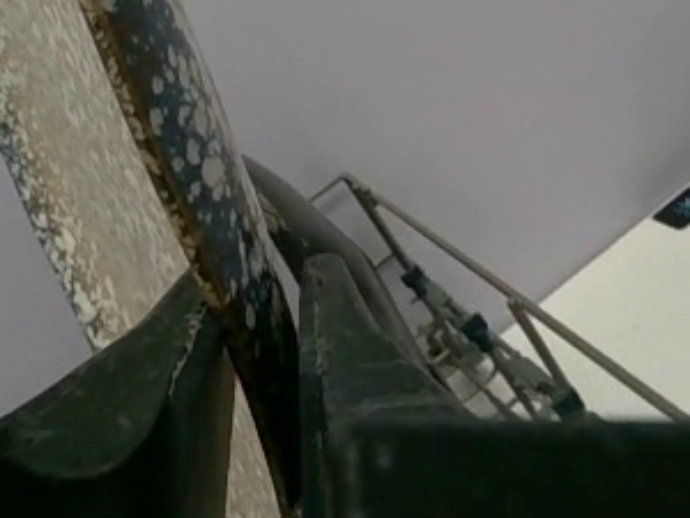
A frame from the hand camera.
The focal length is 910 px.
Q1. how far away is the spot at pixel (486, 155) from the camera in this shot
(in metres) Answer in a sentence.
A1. The distance between the lens and the spot at pixel (486, 155) is 0.611 m.

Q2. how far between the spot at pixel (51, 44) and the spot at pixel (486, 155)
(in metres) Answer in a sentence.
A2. The Euclidean distance from the spot at pixel (51, 44) to the spot at pixel (486, 155) measures 0.457 m.

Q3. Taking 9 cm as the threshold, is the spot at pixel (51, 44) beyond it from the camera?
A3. Yep.

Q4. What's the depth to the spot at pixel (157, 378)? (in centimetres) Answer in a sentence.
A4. The camera is separated from the spot at pixel (157, 378) by 9.1 cm.

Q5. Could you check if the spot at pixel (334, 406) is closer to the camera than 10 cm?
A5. Yep.

